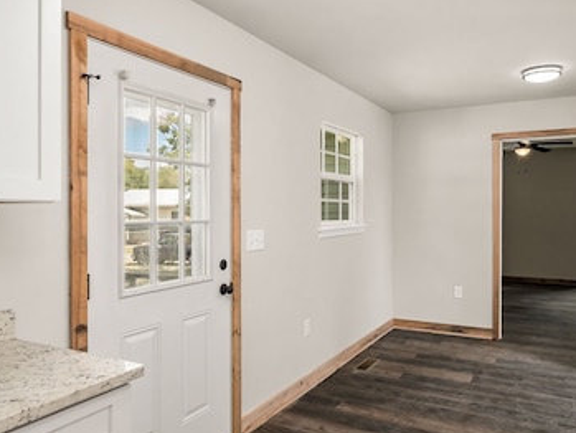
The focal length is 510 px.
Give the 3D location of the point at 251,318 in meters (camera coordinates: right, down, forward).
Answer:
(-0.21, 0.61, 3.07)

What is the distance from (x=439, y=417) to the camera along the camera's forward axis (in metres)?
3.09

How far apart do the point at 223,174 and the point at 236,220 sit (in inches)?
10.9

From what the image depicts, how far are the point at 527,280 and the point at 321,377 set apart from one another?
6006mm

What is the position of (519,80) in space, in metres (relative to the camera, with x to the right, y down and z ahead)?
(1.89, -1.11, 3.99)

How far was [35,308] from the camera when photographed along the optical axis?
1.89 metres

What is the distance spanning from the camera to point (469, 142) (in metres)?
4.99

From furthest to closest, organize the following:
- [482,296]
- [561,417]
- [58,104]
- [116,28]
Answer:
[482,296], [561,417], [116,28], [58,104]

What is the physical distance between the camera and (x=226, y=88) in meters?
2.83

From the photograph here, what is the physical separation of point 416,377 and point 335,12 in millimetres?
2691

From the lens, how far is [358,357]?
4.39m

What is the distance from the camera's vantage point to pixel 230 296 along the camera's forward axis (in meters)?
2.86

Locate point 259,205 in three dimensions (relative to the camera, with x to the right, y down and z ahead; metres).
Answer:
(-0.16, -0.07, 3.13)

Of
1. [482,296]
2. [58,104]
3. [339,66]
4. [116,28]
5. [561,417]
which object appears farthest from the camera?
[482,296]

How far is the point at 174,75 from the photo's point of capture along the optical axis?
2.47 metres

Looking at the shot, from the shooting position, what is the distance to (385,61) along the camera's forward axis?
3.58 metres

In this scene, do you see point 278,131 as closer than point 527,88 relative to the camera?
Yes

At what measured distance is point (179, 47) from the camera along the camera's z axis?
2509 millimetres

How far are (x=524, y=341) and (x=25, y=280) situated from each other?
4.46 metres

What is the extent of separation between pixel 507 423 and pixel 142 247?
7.72 feet

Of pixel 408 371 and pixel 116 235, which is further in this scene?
pixel 408 371

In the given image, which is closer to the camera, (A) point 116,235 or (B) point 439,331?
(A) point 116,235

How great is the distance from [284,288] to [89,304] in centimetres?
154
